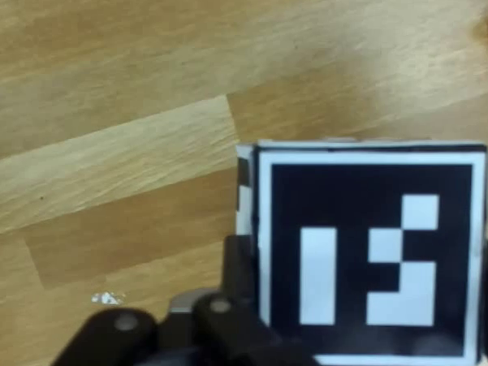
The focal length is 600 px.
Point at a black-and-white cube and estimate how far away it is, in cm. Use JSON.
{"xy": [364, 218], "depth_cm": 14.6}
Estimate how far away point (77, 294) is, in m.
0.237
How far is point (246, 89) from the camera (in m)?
0.222
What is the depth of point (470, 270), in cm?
14.6
